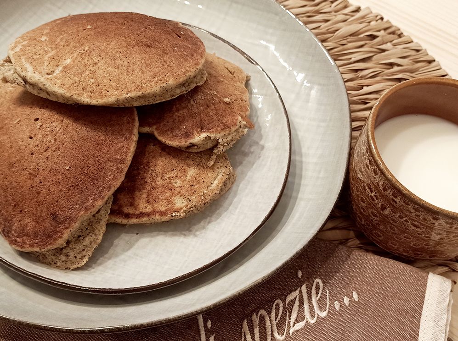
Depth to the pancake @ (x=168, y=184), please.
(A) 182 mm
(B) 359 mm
B
